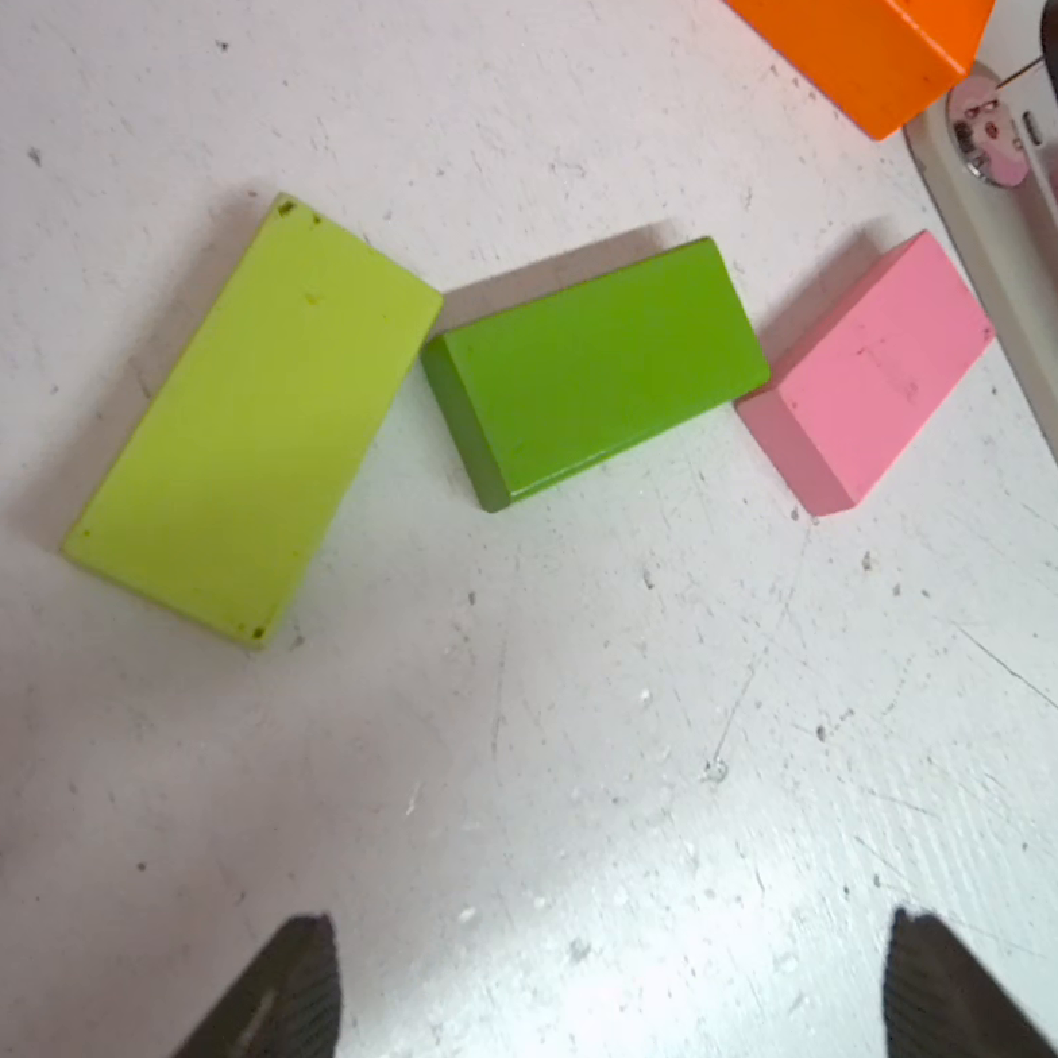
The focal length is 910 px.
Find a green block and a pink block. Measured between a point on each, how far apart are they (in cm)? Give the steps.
Green block: at (598, 370), depth ≈ 15.9 cm
Pink block: at (861, 370), depth ≈ 18.5 cm
Offset across the image ≈ 5.3 cm
Depth offset = 18.5 − 15.9 = 2.6 cm
Total distance = √(offset across the image² + depth offset²) = √(5.3² + 2.6²) = 5.9 cm
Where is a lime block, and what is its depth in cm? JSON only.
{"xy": [254, 420], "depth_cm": 13.3}
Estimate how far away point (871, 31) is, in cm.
19.8
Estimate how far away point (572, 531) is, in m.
0.167
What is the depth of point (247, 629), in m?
0.128
